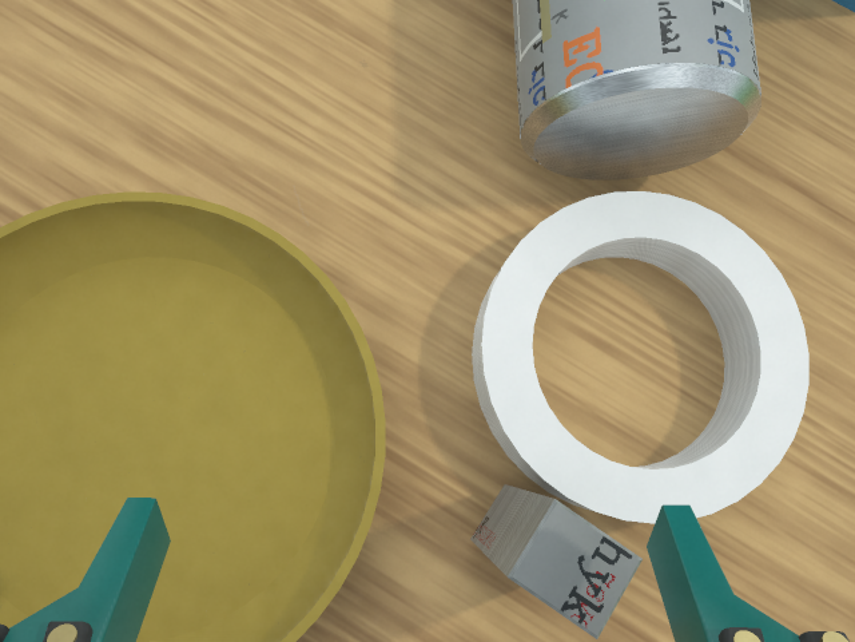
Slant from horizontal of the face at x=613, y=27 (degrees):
29 deg
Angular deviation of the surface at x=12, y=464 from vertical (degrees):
90 deg
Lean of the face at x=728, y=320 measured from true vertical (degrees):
0 deg
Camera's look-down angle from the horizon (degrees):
79 deg
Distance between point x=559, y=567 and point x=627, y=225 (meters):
0.118 m
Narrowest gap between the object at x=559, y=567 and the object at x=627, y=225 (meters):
0.006 m
